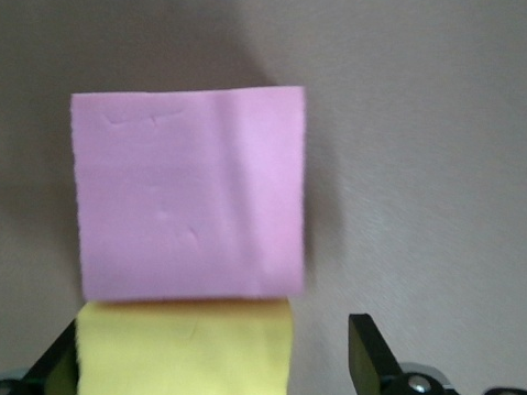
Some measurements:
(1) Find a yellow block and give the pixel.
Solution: (184, 362)
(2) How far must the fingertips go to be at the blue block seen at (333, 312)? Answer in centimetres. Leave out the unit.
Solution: Not in view
